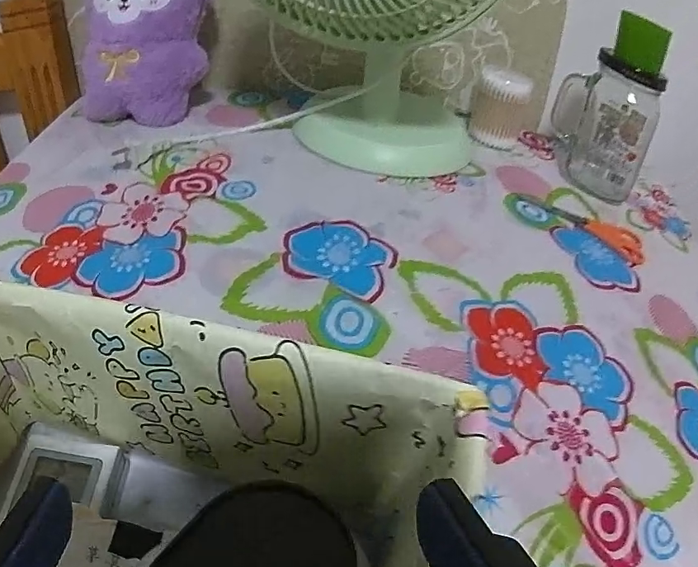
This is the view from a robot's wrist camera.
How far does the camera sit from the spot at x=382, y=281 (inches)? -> Its depth is about 12.9 in.
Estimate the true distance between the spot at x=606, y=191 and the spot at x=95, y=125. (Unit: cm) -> It's about 52.5 cm.
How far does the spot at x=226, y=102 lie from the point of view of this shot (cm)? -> Maybe 52.8 cm.
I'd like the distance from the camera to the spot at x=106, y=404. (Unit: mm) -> I'd say 171 mm.
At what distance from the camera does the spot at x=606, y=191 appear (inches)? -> Close to 18.2 in.
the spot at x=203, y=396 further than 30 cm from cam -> no
